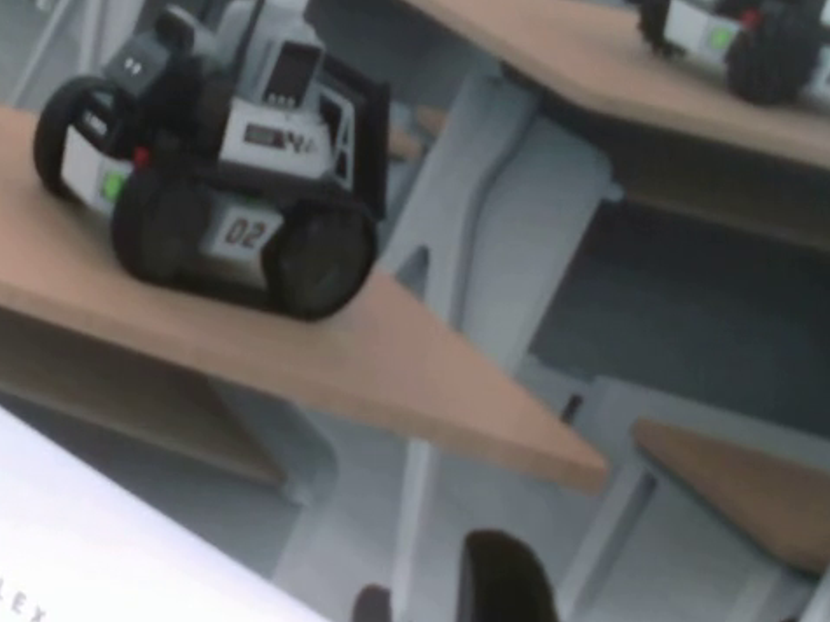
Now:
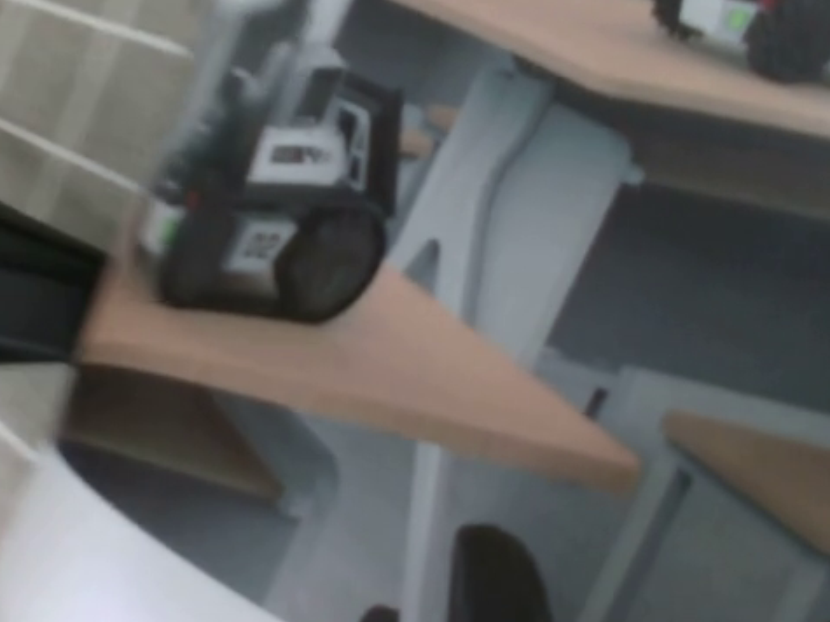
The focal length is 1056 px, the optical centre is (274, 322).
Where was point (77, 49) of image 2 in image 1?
out of view
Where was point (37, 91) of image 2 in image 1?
out of view
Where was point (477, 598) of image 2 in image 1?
on the gripper
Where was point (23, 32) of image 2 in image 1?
out of view
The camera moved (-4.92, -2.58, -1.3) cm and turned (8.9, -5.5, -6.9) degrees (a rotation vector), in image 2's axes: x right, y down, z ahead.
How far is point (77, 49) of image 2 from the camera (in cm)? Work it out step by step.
Same point in image 1: out of view, so can't triangulate
Estimated depth ≈ 32.8 cm
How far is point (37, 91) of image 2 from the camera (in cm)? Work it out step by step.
Same point in image 1: out of view, so can't triangulate
Estimated depth ≈ 33.6 cm
